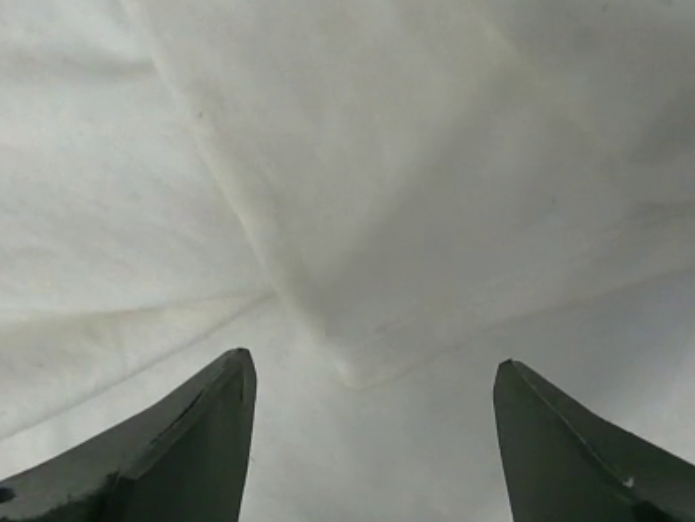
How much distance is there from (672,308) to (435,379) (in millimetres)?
67

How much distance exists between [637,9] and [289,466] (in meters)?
0.155

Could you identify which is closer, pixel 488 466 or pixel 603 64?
pixel 603 64

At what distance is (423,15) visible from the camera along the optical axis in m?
0.155

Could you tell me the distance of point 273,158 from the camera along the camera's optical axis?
0.559 ft

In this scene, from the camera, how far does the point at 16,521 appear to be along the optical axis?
0.063 meters

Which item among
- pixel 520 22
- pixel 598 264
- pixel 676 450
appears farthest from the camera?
pixel 676 450

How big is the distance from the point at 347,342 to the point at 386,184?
0.047m

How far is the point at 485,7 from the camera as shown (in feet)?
0.506

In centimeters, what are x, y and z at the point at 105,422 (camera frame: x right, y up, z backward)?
(-7.2, -4.8, -20.6)

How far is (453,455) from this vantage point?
20.6 cm

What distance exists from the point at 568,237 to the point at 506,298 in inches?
0.89

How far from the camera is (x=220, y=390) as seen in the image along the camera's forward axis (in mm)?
122

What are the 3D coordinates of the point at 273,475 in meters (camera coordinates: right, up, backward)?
(-0.023, -0.066, -0.212)

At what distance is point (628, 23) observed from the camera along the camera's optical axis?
15.4cm

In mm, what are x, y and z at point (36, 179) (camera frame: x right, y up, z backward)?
(-77, 20, -175)

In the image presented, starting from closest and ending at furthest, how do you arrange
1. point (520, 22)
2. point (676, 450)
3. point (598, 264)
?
point (520, 22), point (598, 264), point (676, 450)

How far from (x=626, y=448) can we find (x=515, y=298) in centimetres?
9.4

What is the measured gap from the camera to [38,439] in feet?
0.689

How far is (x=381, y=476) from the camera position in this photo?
0.211 metres

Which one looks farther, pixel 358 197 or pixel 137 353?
pixel 137 353

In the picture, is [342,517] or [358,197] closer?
[358,197]

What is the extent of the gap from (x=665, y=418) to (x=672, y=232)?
0.195ft
